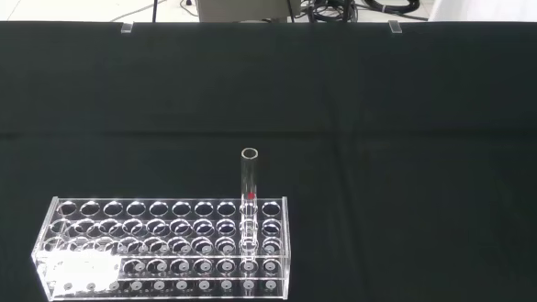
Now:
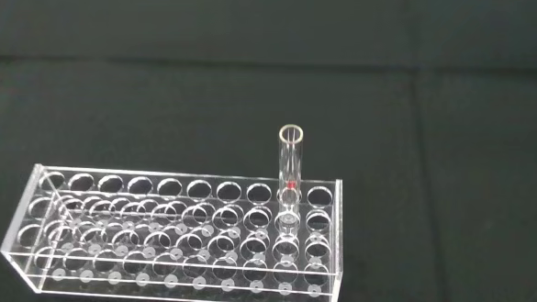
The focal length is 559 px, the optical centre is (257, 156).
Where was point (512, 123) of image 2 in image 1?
[409, 167]
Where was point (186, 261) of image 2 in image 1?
[172, 265]
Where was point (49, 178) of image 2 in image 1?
[64, 206]
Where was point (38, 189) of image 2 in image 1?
[56, 214]
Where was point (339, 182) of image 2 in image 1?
[284, 198]
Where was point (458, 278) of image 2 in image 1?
[376, 270]
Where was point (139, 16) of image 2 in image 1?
[120, 102]
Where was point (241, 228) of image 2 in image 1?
[214, 235]
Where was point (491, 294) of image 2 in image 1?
[400, 279]
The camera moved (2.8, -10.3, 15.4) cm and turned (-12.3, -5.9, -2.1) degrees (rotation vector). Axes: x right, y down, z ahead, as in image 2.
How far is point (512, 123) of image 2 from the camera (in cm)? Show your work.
Match in image 1: (409, 167)
Lens distortion: small
With the camera's turn undone = (409, 167) rotated by (12.3, 5.9, 2.1) degrees = (478, 51)
Shift in y = 51 - 123 = -72 px
Pixels from centre = 51 - 156 = -105 px
Depth = (focal length · move down - pixels from centre · move ahead) / shift = (559 · (-10.3) - (-105) · 15.4) / (-72) = (-5757.7 - (-1617)) / (-72) = -4140.7 / (-72) = 57.5 cm
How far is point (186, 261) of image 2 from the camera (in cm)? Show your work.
Match in image 1: (172, 265)
Lens distortion: small
With the camera's turn undone = (172, 265) rotated by (12.3, 5.9, 2.1) degrees = (230, 141)
Shift in y = 141 - 261 = -120 px
Pixels from centre = 141 - 156 = -15 px
Depth = (focal length · move down - pixels from centre · move ahead) / shift = (559 · (-10.3) - (-15) · 15.4) / (-120) = (-5757.7 - (-231)) / (-120) = -5526.7 / (-120) = 46.1 cm
